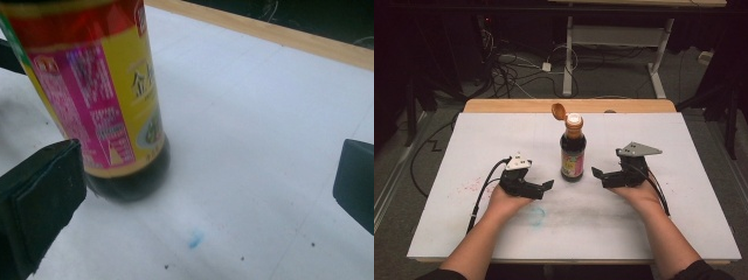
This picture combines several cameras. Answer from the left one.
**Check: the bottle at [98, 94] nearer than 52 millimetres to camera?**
No

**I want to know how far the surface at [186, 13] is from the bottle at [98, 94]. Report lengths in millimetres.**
402

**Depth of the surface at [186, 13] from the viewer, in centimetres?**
45.5

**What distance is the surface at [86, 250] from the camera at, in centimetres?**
15.6

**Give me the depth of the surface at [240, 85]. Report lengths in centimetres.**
27.0

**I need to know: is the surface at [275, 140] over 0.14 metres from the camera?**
Yes

